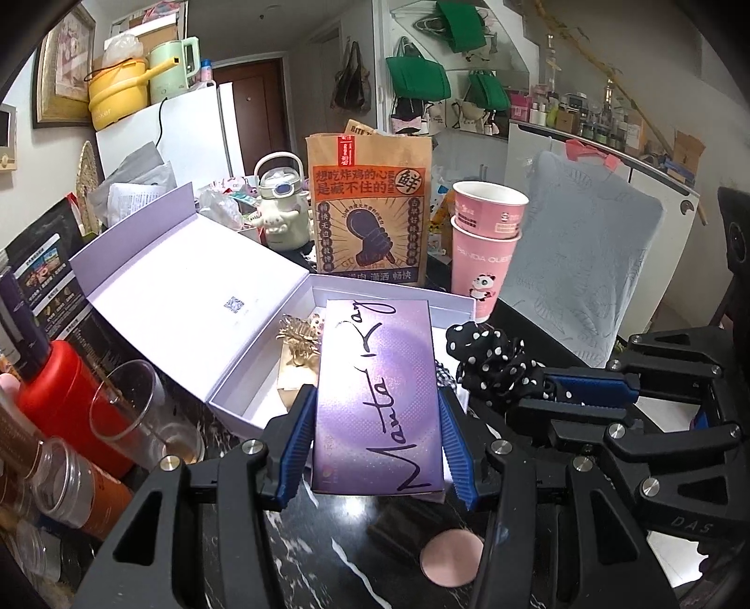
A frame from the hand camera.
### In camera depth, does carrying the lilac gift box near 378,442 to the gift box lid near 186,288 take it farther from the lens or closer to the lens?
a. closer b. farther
b.

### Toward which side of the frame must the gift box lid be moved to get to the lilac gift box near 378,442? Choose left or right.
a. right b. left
a.

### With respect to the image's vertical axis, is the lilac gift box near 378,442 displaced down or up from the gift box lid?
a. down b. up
a.

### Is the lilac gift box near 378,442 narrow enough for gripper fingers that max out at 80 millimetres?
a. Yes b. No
a.

